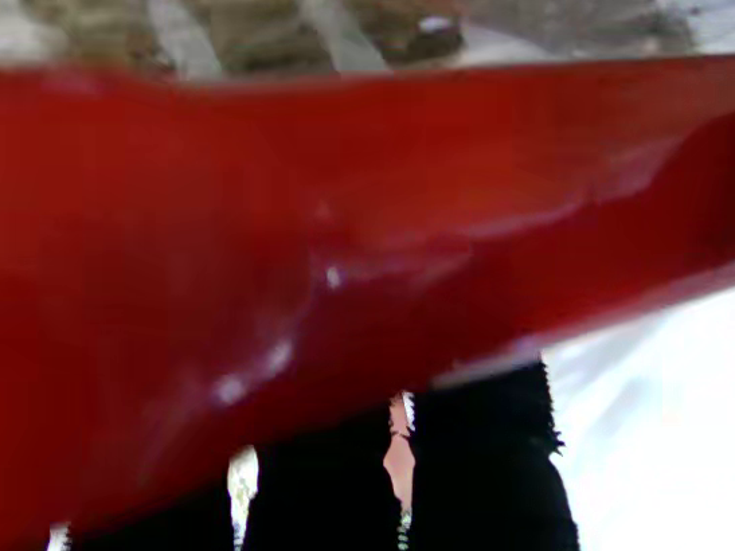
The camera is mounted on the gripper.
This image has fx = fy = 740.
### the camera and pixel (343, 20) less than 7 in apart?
yep

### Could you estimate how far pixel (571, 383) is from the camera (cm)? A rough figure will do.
about 55 cm

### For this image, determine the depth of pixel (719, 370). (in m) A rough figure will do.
about 0.54 m

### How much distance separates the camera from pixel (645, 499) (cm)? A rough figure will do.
about 53 cm

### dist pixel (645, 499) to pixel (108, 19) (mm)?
about 540 mm

